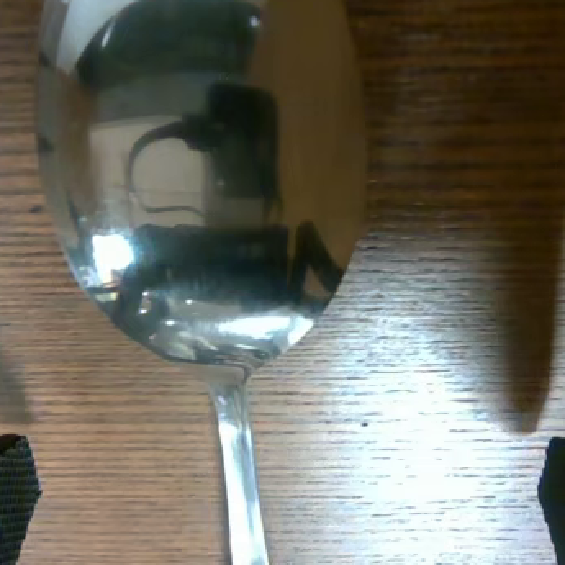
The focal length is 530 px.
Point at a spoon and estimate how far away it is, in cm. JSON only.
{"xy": [200, 108], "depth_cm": 6.2}
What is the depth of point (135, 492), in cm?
11.3
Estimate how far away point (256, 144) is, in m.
0.06
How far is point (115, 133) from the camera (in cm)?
6.4
